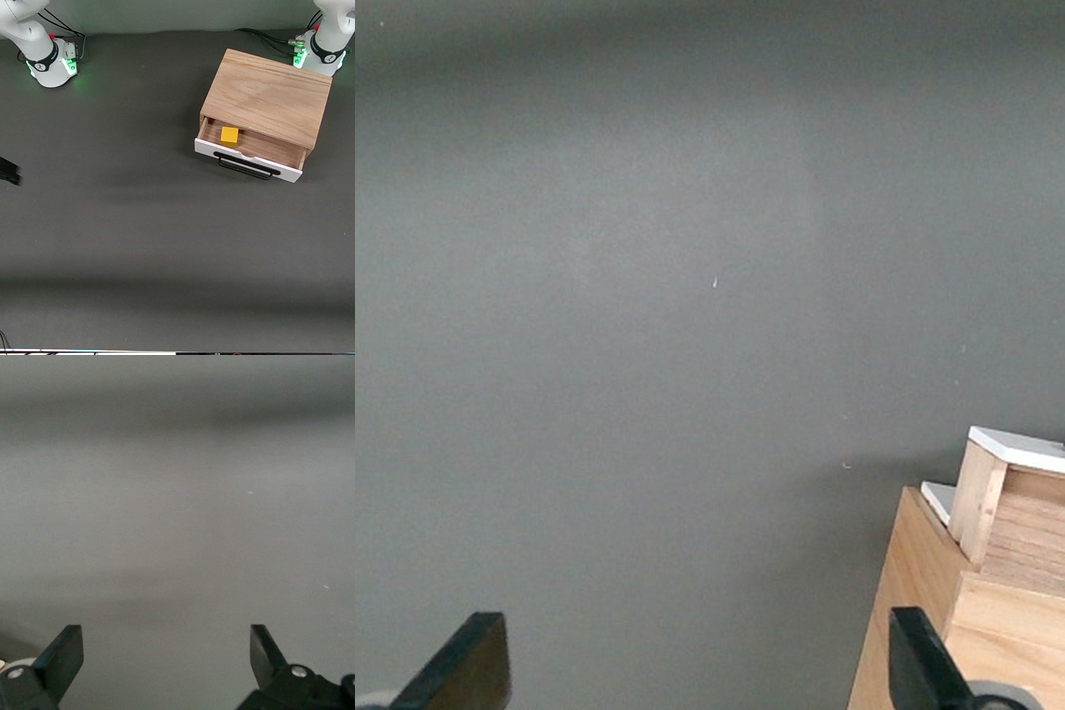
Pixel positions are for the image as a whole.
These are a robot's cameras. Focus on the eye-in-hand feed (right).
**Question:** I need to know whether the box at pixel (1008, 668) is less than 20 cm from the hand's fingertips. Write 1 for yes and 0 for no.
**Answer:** 0

